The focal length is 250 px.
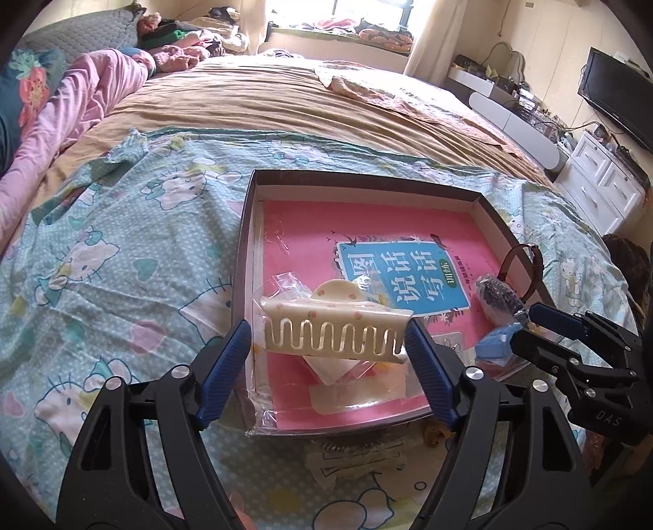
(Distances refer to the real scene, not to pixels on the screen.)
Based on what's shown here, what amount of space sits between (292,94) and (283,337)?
0.636 m

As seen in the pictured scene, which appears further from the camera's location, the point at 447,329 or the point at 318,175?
the point at 318,175

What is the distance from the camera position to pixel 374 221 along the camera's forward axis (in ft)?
0.866

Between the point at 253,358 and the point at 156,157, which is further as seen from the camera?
the point at 156,157

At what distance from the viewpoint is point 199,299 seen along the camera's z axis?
17.3cm

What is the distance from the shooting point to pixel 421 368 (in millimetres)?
90

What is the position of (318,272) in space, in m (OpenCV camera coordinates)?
(-0.006, 0.010, 0.209)

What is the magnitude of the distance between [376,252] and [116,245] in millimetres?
265

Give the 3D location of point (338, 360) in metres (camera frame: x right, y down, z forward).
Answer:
(0.007, 0.060, 0.144)

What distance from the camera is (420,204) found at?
0.969 feet

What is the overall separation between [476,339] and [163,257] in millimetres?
290

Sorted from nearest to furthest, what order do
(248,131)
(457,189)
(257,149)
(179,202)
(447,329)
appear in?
(447,329) < (179,202) < (457,189) < (257,149) < (248,131)

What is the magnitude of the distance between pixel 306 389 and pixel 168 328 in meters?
0.108

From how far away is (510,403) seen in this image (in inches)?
2.19

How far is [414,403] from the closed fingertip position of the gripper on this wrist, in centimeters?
9.1

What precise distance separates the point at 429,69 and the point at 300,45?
135.2 centimetres

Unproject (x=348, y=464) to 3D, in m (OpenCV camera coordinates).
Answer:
(0.012, 0.112, 0.103)

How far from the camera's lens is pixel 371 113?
529mm

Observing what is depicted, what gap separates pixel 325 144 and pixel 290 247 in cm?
23.5

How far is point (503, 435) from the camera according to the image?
130 mm

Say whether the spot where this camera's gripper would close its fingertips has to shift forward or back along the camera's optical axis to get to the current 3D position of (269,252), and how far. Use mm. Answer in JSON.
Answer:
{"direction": "forward", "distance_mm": 84}

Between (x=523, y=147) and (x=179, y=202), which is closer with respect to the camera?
(x=179, y=202)

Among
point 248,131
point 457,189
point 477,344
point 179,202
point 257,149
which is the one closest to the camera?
point 477,344

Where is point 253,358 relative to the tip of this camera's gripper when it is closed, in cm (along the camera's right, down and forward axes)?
(-4.7, 3.0, 2.2)

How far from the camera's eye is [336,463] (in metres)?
0.103

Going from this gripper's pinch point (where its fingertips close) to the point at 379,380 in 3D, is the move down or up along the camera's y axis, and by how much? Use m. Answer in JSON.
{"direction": "down", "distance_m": 0.048}

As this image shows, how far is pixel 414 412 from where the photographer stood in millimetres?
116
